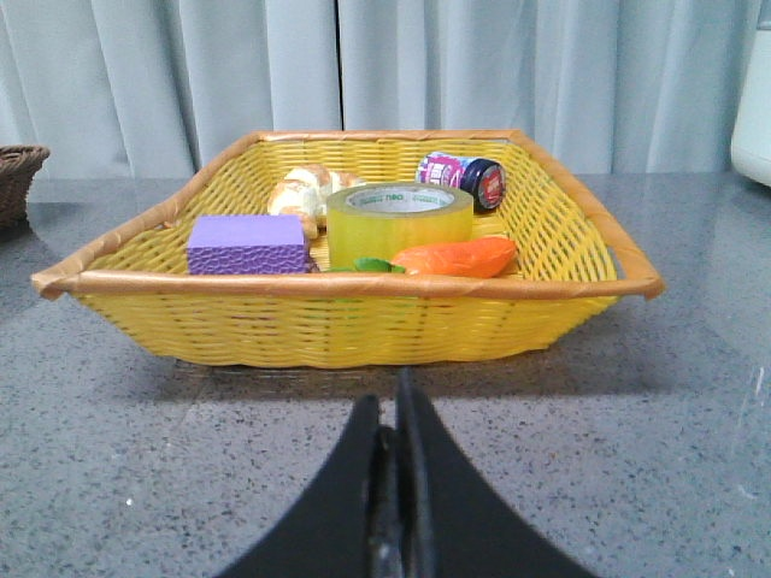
I need to move sideways to line up with the tape at (378, 219), and the move is 7 millimetres to the left.
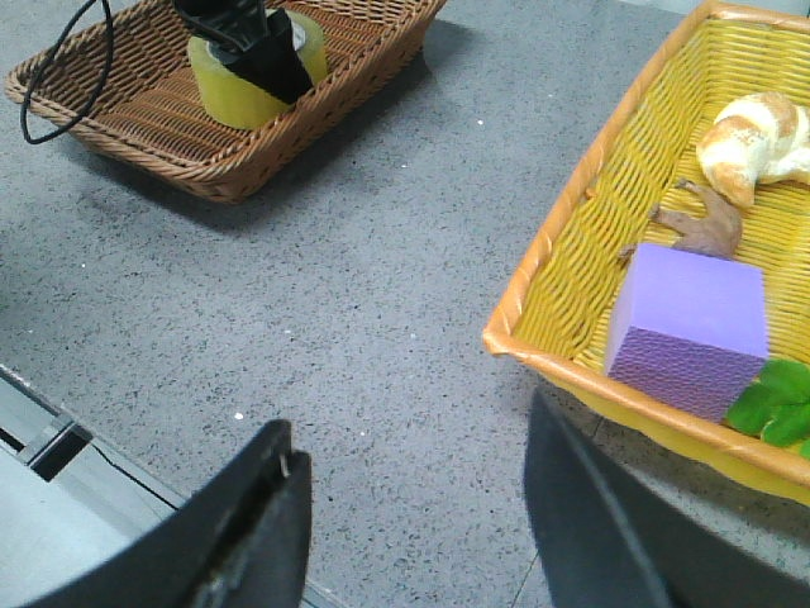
I need to move sideways to line up with the green leaf at (782, 376), and the move is 181 millimetres to the right.
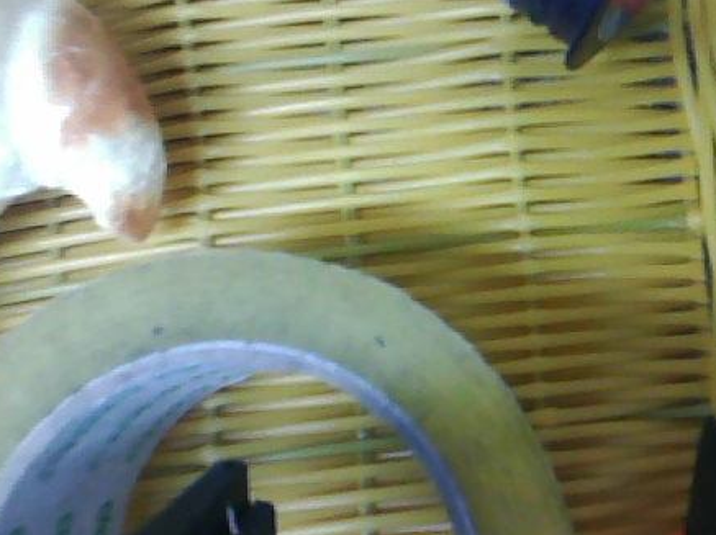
I need to move sideways to line up with the yellow basket at (364, 115), and the move is 25 millimetres to the left.
